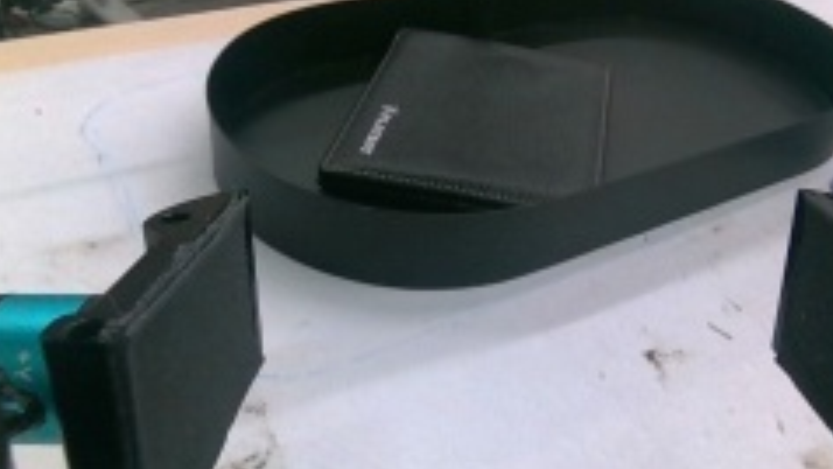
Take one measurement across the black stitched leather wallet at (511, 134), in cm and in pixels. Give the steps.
Real size ≈ 9.5 cm
Edges: (354, 108), (603, 150)
Size in pixels = √((603 - 354)² + (150 - 108)²) = 253 px
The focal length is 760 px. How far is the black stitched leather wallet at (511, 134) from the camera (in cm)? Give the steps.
Distance = focal length · real size / size in pixels = 760 · 9.5 / 253 = 28.5 cm
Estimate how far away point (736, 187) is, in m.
0.29
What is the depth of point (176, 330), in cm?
7.9
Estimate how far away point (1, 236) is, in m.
0.24
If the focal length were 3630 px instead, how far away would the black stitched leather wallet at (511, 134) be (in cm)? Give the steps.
Distance = focal length · real size / size in pixels = 3630 · 9.5 / 253 = 136.3 cm
